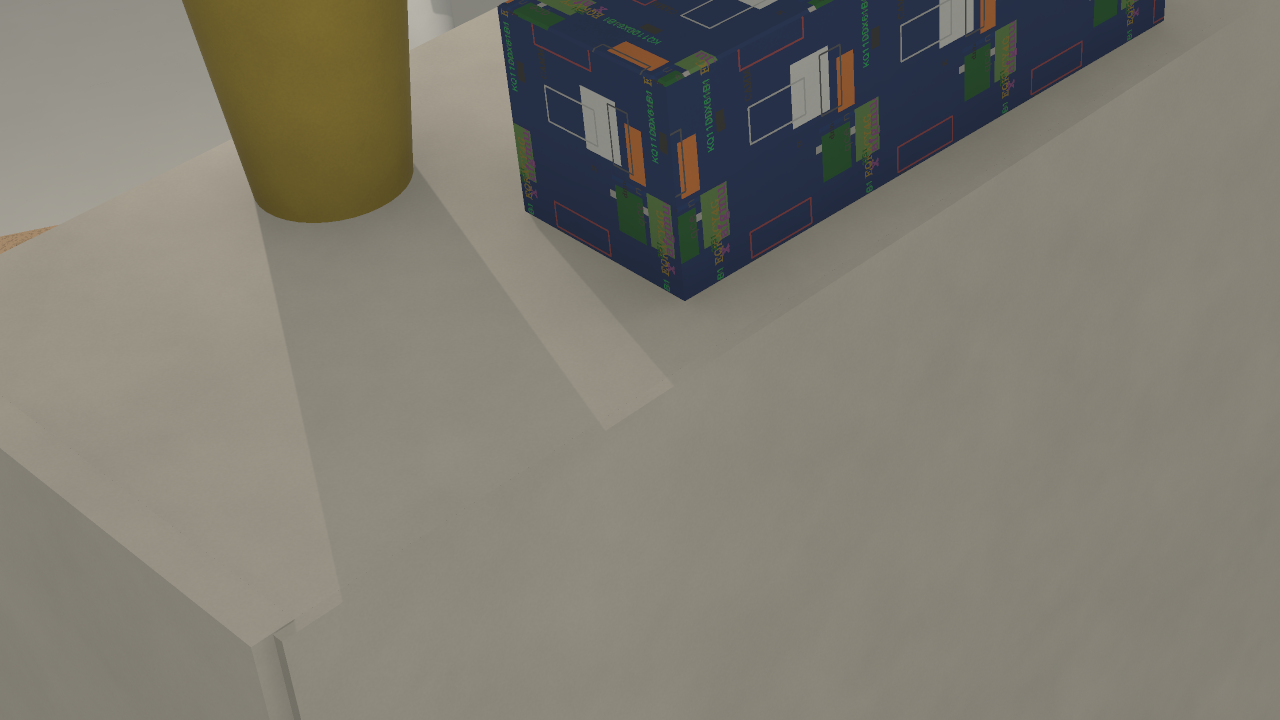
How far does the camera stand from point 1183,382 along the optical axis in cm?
77.2

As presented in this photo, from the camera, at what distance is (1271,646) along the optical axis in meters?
0.92

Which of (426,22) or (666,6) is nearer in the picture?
(666,6)

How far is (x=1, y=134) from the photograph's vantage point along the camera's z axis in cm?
181.4

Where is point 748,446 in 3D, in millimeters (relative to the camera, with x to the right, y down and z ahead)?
(30, 24, 603)

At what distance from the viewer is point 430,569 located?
0.53 metres

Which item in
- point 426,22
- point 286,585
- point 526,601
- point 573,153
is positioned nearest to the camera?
point 286,585

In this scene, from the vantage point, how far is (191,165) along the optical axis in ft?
2.23

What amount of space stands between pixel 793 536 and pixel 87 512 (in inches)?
7.95

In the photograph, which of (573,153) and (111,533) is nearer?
(111,533)

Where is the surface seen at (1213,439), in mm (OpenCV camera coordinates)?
(209, 29, 807)

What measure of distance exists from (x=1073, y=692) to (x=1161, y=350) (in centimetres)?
13.8

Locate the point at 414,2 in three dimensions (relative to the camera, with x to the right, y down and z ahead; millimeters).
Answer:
(-176, -279, 1727)

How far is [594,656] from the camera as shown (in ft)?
1.94

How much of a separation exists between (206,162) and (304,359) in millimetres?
116

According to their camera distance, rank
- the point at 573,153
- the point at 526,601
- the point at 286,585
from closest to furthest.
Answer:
the point at 286,585, the point at 526,601, the point at 573,153

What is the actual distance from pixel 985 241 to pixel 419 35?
3.782 feet

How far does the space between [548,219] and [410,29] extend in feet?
3.74

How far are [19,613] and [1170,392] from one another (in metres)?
0.39

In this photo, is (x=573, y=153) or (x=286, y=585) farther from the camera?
(x=573, y=153)

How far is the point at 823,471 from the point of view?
63.4 cm

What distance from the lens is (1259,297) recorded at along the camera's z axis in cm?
78.8

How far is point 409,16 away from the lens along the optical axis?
1.74 m
